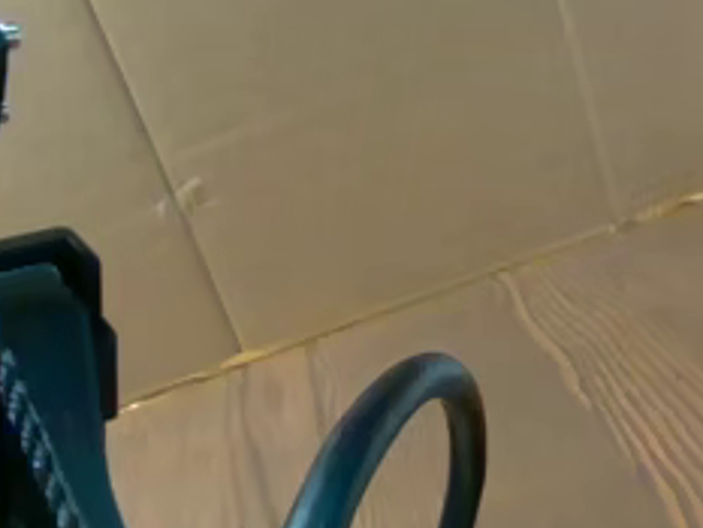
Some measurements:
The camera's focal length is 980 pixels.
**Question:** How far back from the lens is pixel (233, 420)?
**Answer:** 872 mm

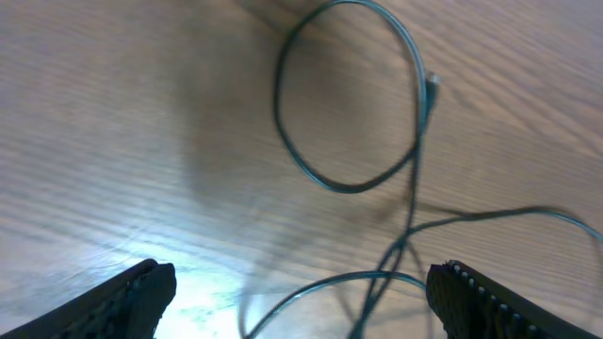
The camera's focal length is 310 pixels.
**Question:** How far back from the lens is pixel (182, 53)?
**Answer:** 213 mm

